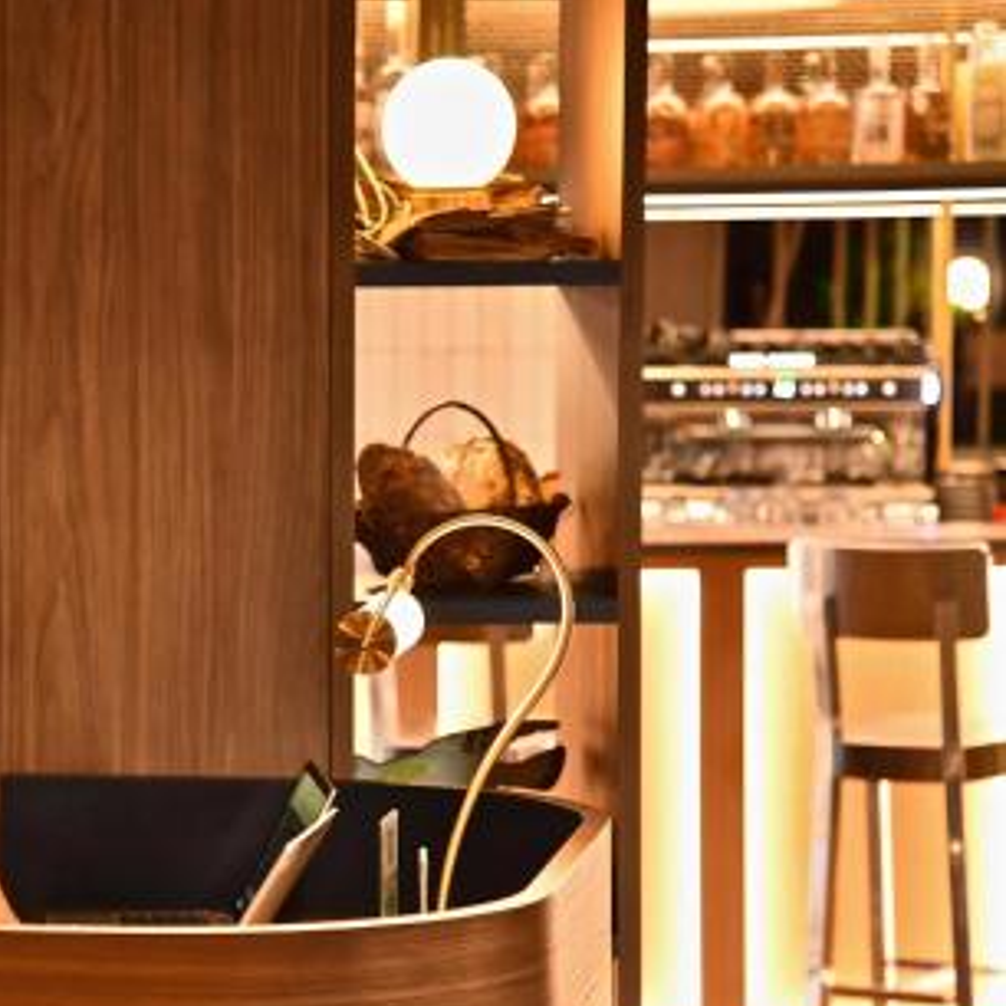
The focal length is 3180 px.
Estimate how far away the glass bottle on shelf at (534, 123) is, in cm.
910.2
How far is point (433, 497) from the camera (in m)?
4.949
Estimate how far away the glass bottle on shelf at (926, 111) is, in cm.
868.0
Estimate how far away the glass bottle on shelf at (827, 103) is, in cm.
872.7
